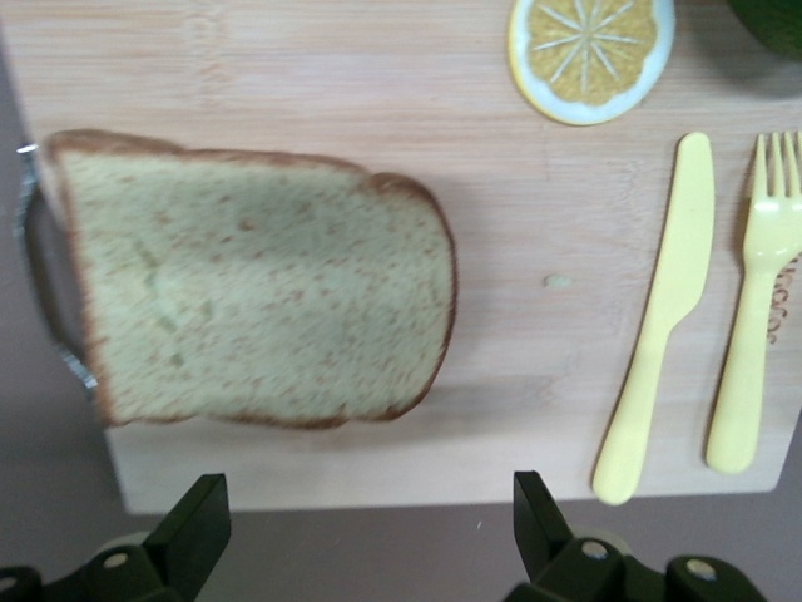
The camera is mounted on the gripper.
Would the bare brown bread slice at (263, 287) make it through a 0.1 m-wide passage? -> nope
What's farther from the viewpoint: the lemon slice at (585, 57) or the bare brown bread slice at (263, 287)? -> bare brown bread slice
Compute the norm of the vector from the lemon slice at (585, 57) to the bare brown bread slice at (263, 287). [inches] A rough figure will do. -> 6
